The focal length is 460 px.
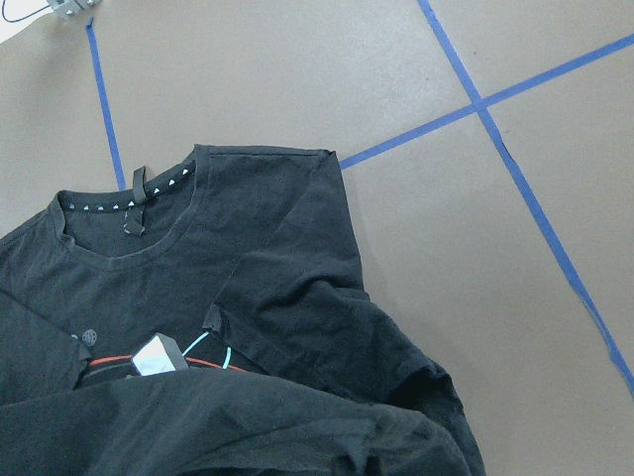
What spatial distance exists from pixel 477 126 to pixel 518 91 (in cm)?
5.2

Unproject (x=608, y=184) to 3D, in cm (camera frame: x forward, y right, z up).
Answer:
(40.5, 25.7, 4.6)

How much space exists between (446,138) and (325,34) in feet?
0.631

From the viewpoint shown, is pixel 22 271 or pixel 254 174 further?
pixel 22 271

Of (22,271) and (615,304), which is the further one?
(22,271)

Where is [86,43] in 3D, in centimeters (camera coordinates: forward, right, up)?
(61.7, -31.3, 26.1)

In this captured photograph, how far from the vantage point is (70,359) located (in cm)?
48.4

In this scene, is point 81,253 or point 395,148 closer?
point 395,148

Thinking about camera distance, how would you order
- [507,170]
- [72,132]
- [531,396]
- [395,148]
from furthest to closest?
[72,132] > [395,148] > [507,170] > [531,396]

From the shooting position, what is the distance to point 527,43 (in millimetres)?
460

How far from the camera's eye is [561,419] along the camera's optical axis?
36.6 cm

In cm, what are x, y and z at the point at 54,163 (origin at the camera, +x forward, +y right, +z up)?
(57.3, -33.0, 9.2)

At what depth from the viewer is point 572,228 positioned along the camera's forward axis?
403mm

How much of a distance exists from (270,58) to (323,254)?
0.248 m

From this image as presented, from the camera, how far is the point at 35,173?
22.70 inches

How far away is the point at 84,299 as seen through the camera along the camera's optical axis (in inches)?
19.75

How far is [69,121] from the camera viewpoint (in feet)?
1.923

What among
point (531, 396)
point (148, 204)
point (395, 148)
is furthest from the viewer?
point (148, 204)

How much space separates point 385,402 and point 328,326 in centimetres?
8.3

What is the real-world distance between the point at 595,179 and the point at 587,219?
0.038 meters

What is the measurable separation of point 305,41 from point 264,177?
0.172m

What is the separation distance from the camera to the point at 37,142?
59.0cm

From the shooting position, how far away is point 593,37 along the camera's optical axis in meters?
0.444
